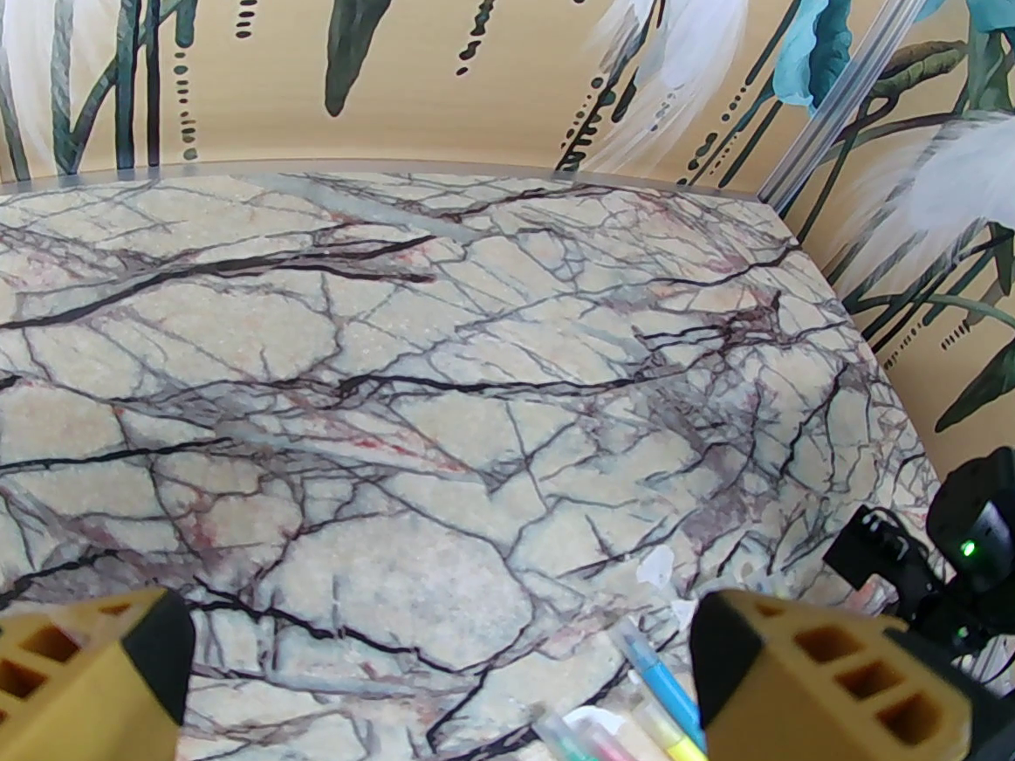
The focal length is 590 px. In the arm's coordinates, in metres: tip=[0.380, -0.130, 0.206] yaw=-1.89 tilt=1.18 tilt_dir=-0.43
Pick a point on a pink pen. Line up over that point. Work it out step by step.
Pink pen: at (602, 744)
Where the gripper would land: (315, 692)
Gap right in the picture ≈ 0.149 m
Gap up in the picture ≈ -0.036 m
Picture right, in the arm's axes = (cos(yaw), sin(yaw)) = (cos(-1.89), sin(-1.89)) = (-0.314, -0.949)
Picture up, in the arm's axes = (-sin(yaw), cos(yaw)) = (0.949, -0.314)
Move = gap right * picture right + gap up * picture up = 0.149 * (-0.314, -0.949) + (-0.036) * (0.949, -0.314) = (-0.081, -0.130) m
New position = tip + move = (0.380, -0.130) + (-0.081, -0.130) = (0.299, -0.260) m
Length of the move = sqrt((-0.081)^2 + (-0.130)^2) = 0.153 m
Lined up already (within 0.02 m)? 0.153 >= 0.02, so no
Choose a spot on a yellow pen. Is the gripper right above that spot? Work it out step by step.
Yellow pen: at (648, 716)
Where the gripper would land: (315, 692)
Gap right in the picture ≈ 0.188 m
Gap up in the picture ≈ -0.024 m
Picture right, in the arm's axes = (cos(yaw), sin(yaw)) = (cos(-1.89), sin(-1.89)) = (-0.314, -0.949)
Picture up, in the arm's axes = (-sin(yaw), cos(yaw)) = (0.949, -0.314)
Move = gap right * picture right + gap up * picture up = 0.188 * (-0.314, -0.949) + (-0.024) * (0.949, -0.314) = (-0.082, -0.171) m
New position = tip + move = (0.380, -0.130) + (-0.082, -0.171) = (0.298, -0.301) m
Length of the move = sqrt((-0.082)^2 + (-0.171)^2) = 0.190 m
Lined up (within 0.02 m)? 0.190 >= 0.02, so no
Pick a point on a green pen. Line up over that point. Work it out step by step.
Green pen: at (552, 729)
Where the gripper would land: (315, 692)
Gap right in the picture ≈ 0.120 m
Gap up in the picture ≈ -0.022 m
Picture right, in the arm's axes = (cos(yaw), sin(yaw)) = (cos(-1.89), sin(-1.89)) = (-0.314, -0.949)
Picture up, in the arm's axes = (-sin(yaw), cos(yaw)) = (0.949, -0.314)
Move = gap right * picture right + gap up * picture up = 0.120 * (-0.314, -0.949) + (-0.022) * (0.949, -0.314) = (-0.059, -0.107) m
New position = tip + move = (0.380, -0.130) + (-0.059, -0.107) = (0.321, -0.237) m
Length of the move = sqrt((-0.059)^2 + (-0.107)^2) = 0.122 m
Lined up already (within 0.02 m)? 0.122 >= 0.02, so no
